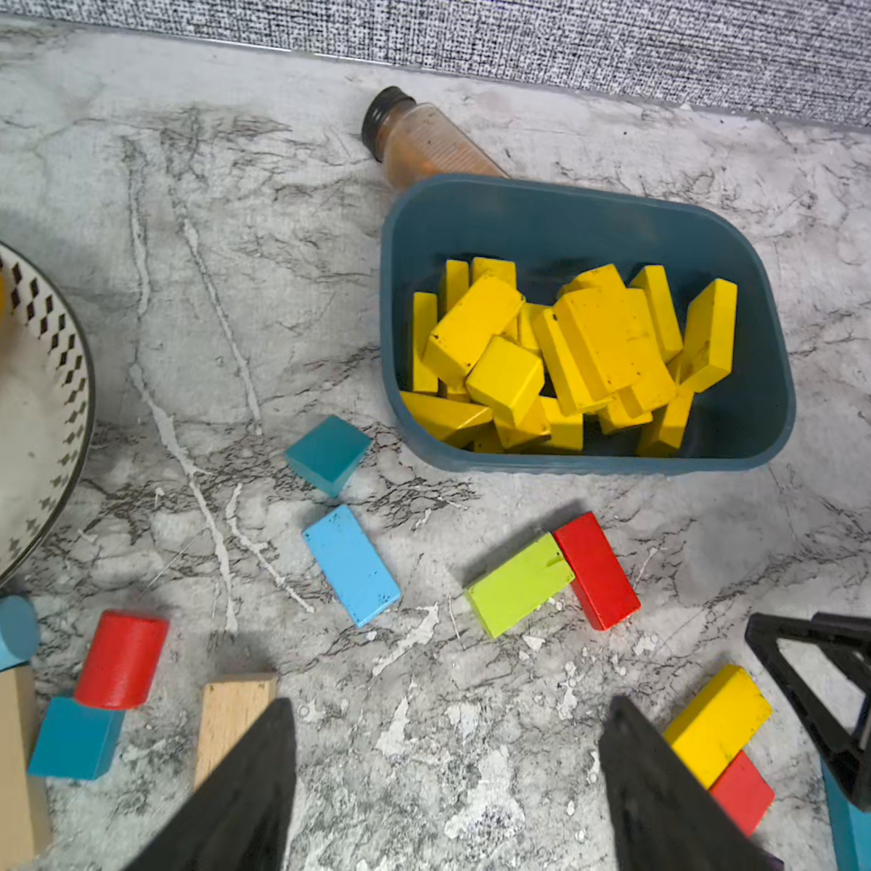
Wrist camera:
Operator: A vertical partition drawn in the image halfway between the red block near (603, 588) and the light blue block near (356, 573) splits the picture in two. Which part holds the light blue block near (356, 573): left or right?
Robot: left
Operator: Which way should the wrist camera pan, right or left, to push the red block near (603, 588) out of the image soonest?
Robot: left
